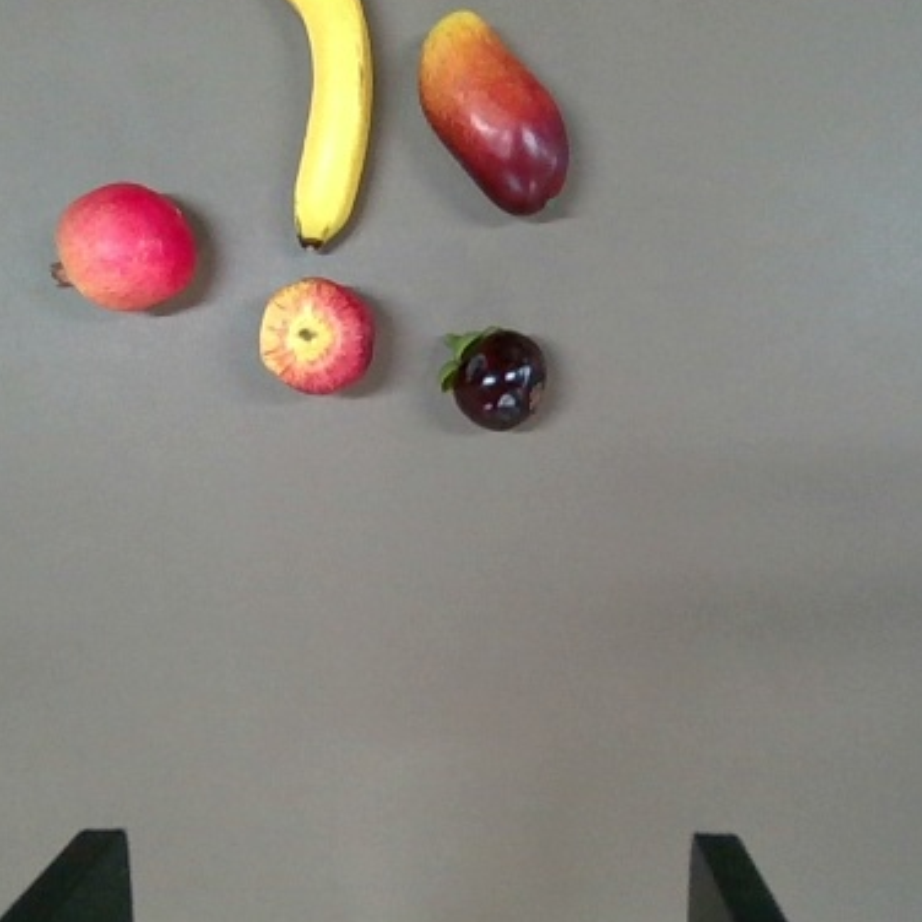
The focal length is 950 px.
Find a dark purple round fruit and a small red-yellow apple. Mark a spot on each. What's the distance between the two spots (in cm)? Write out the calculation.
Dark purple round fruit: at (503, 376), depth ≈ 56.8 cm
Small red-yellow apple: at (317, 332), depth ≈ 55.8 cm
Gap in the image plane ≈ 11.2 cm
Depth gap = 56.8 - 55.8 = 1.0 cm
Total distance = √(gap in the image plane² + depth gap²) = √(11.2² + 1.0²) = 11.2 cm
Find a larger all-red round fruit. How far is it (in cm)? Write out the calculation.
Position in the image: (131, 246)
Edges: (57, 246), (194, 246)
Size in the image = 194 - 57 = 137 px
Actual size ≈ 7.8 cm
Distance = focal length · actual size / size in the image = 950 · 7.8 / 137 = 54.1 cm
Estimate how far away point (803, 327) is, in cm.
60.3
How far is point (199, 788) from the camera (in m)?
0.68
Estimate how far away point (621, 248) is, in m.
0.60
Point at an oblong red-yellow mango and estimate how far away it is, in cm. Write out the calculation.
Position in the image: (499, 111)
Edges: (427, 34), (558, 193)
Size in the image = √((558 - 427)² + (193 - 34)²) = 206 px
Actual size ≈ 11.9 cm
Distance = focal length · actual size / size in the image = 950 · 11.9 / 206 = 54.9 cm
